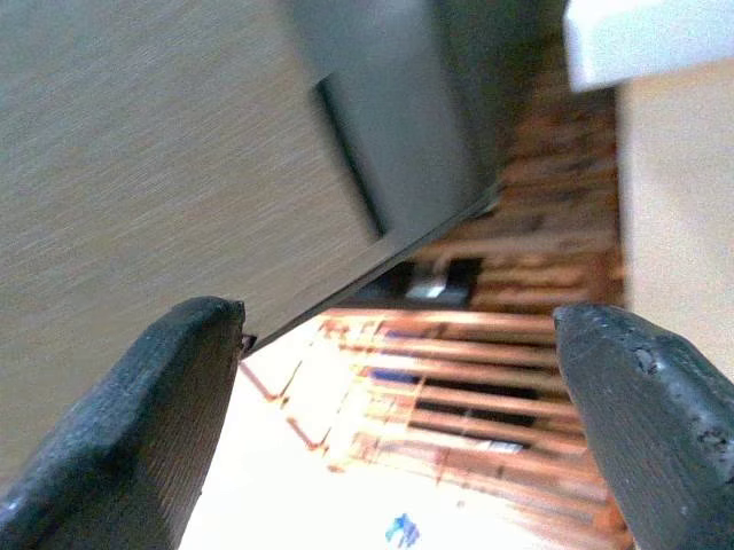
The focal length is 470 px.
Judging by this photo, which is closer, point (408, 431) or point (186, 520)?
point (186, 520)

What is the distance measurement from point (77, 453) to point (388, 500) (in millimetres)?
919

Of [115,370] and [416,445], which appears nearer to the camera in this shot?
[115,370]

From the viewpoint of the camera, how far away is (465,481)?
841 millimetres

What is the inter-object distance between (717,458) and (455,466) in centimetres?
87.8

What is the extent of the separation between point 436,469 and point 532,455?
0.581 ft

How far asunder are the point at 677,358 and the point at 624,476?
0.024 m

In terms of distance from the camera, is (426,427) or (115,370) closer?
(115,370)

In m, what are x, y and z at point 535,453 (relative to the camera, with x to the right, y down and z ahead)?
(0.292, 0.320, 0.809)

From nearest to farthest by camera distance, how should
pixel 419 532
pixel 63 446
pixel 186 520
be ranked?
pixel 63 446
pixel 186 520
pixel 419 532

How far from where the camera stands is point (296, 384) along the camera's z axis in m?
0.885

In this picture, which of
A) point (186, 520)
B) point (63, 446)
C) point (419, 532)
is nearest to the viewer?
point (63, 446)

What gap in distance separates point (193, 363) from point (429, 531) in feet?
2.902

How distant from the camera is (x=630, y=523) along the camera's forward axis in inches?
3.00

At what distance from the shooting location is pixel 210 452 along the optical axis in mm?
86

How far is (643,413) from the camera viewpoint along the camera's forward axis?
0.069 m

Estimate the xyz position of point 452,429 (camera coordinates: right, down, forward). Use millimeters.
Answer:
(158, 296, 864)

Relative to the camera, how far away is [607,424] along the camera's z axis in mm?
81

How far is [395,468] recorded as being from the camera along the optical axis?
89.7cm

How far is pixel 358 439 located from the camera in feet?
3.068

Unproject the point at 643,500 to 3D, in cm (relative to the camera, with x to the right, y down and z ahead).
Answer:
(4.2, 3.5, 7.1)

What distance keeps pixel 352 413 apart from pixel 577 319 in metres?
0.894

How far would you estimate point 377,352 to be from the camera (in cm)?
88.8
